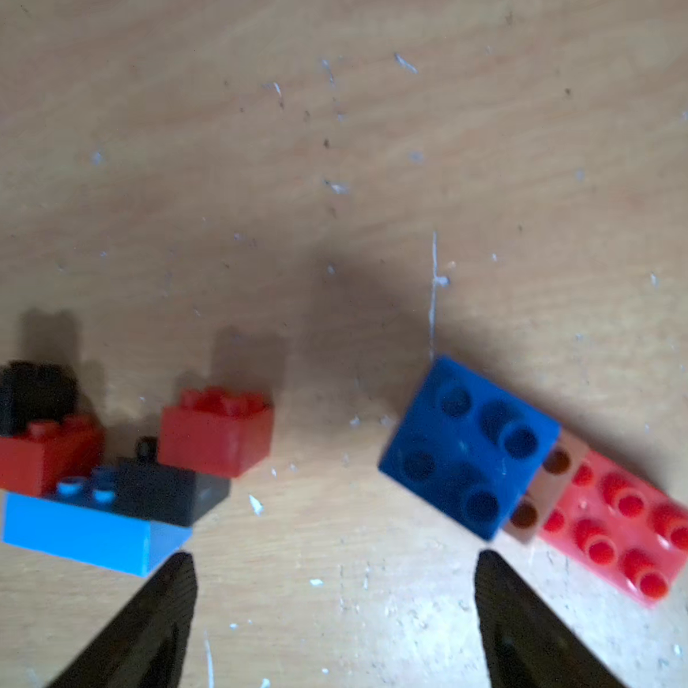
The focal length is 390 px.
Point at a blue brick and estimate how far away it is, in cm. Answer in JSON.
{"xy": [76, 529], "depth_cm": 13.9}
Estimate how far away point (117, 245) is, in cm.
16.9
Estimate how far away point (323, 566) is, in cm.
15.5
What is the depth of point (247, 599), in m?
0.16
